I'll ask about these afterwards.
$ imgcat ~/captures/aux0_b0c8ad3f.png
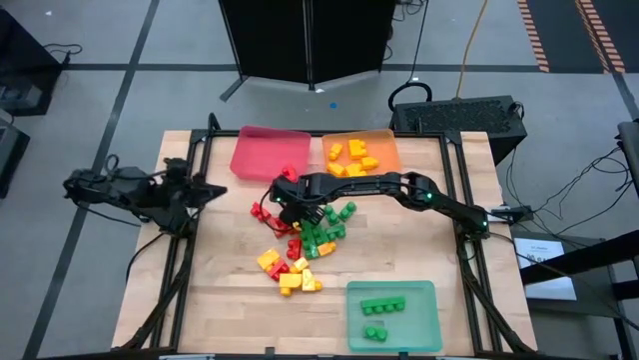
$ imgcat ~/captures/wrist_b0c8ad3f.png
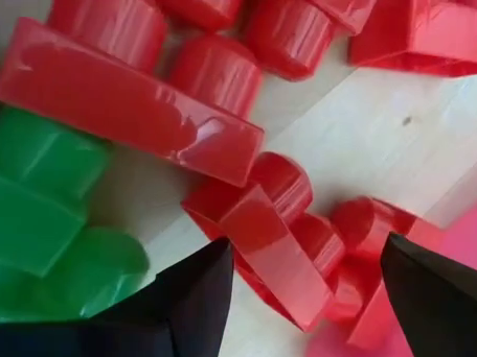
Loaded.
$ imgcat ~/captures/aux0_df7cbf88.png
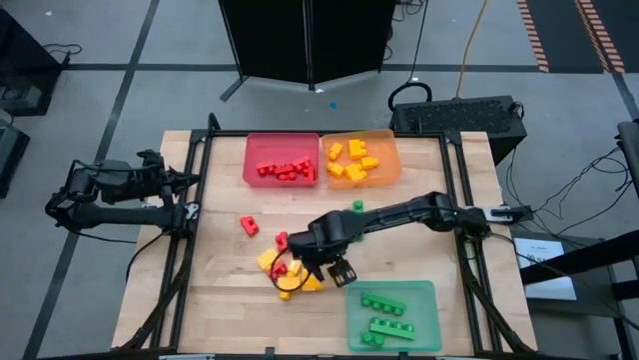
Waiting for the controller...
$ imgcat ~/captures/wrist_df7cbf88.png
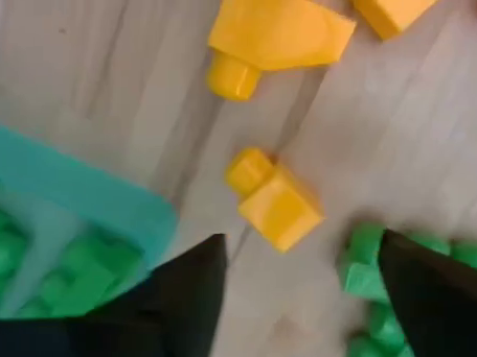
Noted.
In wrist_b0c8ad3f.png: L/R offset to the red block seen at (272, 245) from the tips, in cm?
Left: 1.0 cm
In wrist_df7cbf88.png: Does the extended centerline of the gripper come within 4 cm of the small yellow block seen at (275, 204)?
Yes
